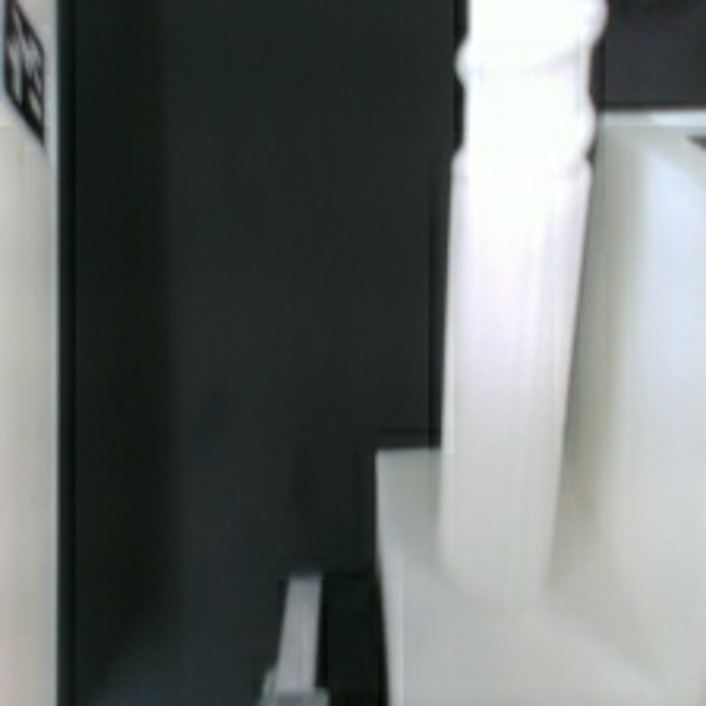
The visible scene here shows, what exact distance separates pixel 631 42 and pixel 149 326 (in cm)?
17.5

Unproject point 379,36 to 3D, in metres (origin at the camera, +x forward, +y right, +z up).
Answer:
(0.177, 0.008, 0.062)

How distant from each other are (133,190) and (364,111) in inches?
3.06

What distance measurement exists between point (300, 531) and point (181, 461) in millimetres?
38

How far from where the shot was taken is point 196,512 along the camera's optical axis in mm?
147

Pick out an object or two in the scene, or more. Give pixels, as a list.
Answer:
- leg [521, 285]

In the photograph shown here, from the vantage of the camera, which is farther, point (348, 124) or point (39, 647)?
point (348, 124)

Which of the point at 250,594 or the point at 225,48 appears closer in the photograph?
the point at 250,594

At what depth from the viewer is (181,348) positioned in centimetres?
15.5

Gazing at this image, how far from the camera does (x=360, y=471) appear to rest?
0.151m

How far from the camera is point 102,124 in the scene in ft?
0.548

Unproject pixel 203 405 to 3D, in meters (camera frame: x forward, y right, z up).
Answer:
(0.153, -0.047, -0.010)

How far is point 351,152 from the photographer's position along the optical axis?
16.9 centimetres

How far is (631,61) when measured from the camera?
0.587ft

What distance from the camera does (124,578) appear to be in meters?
0.143

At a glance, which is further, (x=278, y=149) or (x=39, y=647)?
(x=278, y=149)

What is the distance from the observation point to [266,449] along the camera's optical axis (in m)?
0.151

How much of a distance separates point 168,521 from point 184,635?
0.062ft
